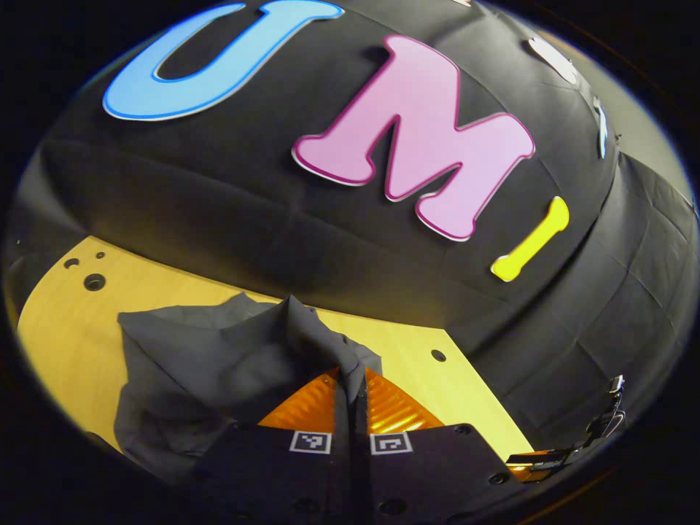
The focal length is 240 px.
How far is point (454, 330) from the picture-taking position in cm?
74.3

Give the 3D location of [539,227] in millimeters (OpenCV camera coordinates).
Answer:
(499, -108, 462)

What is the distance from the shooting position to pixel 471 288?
57.0cm

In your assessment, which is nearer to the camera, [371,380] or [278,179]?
[371,380]

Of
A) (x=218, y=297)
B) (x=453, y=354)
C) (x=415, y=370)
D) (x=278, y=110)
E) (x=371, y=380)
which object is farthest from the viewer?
(x=453, y=354)

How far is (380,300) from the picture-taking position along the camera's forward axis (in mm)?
533

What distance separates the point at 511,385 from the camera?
676mm

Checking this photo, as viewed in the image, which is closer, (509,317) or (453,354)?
(453,354)

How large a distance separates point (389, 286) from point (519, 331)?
0.74 m

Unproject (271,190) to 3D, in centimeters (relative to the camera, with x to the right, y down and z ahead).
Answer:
(-11.3, -11.8, 30.9)

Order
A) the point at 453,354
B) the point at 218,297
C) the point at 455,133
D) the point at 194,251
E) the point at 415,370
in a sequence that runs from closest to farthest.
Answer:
the point at 455,133 → the point at 194,251 → the point at 218,297 → the point at 415,370 → the point at 453,354

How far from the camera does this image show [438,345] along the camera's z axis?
63.5cm

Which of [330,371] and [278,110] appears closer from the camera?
[330,371]

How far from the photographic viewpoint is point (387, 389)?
4.07 inches

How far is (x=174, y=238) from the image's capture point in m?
0.33

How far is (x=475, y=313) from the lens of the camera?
68.2 centimetres

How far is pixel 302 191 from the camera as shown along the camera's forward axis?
0.32m

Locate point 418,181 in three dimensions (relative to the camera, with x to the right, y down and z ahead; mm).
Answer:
(108, -145, 338)

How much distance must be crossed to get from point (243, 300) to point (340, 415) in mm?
424

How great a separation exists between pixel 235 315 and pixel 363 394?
1.254 ft

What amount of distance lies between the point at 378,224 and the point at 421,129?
0.19 metres

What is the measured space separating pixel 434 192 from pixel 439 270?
0.697 feet

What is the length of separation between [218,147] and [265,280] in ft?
0.95
